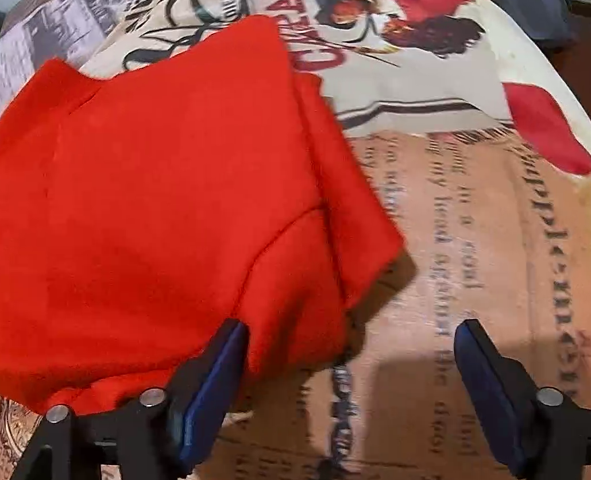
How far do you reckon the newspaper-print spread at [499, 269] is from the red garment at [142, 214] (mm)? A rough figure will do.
~144 millimeters.
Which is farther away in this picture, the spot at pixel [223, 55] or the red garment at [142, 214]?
The spot at pixel [223, 55].
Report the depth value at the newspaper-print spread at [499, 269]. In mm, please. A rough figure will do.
~123 millimeters.
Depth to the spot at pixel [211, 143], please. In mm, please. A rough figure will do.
~136 millimeters.
